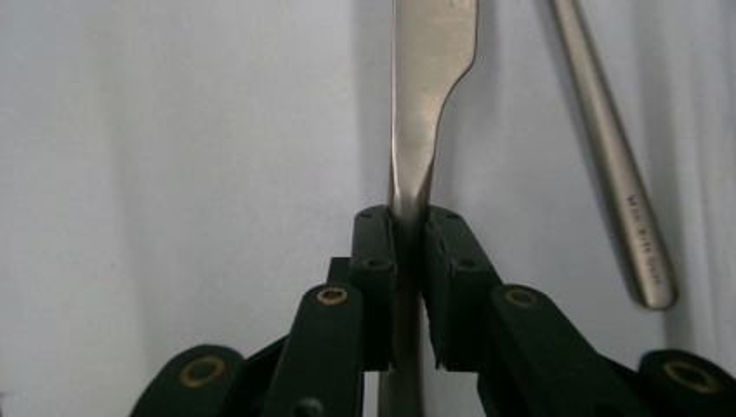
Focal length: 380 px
Would the knife at (x=433, y=79) be farther from the viewpoint than pixel (x=134, y=119)? Return a boolean. false
Estimate the camera's range to pixel (x=252, y=318). 12.4 cm
Depth of pixel (x=271, y=268) from the viewer? 12.3 cm
how far pixel (x=158, y=258) from the knife at (x=433, y=79) 10.3 cm
Measure how far pixel (x=252, y=318) and pixel (x=134, y=119) are from each other. 7.6 cm
Please tell me the depth of pixel (x=117, y=369) as seen from the camera. 12.8 cm
Camera distance of pixel (x=365, y=270)? 7.3 cm
